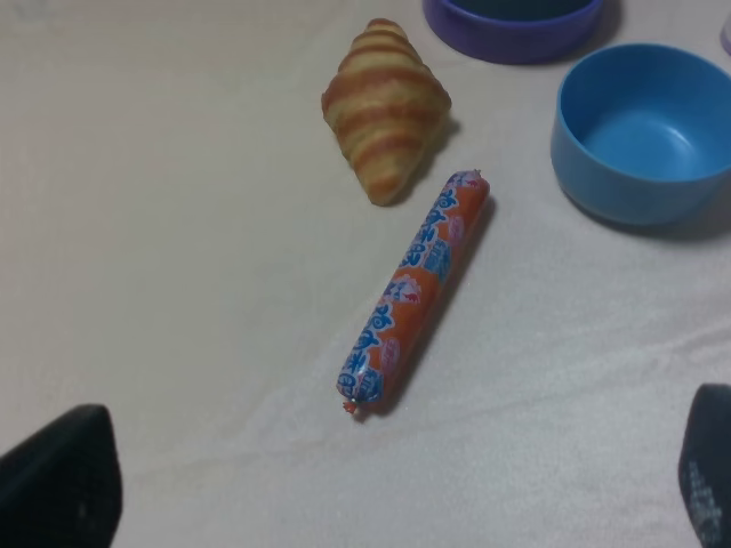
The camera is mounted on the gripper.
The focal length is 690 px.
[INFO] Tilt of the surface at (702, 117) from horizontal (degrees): 76
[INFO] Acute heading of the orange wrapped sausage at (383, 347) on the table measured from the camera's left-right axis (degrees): 64
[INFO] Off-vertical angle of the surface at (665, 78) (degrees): 10
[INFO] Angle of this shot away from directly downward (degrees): 32
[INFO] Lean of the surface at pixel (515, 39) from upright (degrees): 3
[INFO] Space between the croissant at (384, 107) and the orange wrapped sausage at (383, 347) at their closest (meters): 0.027
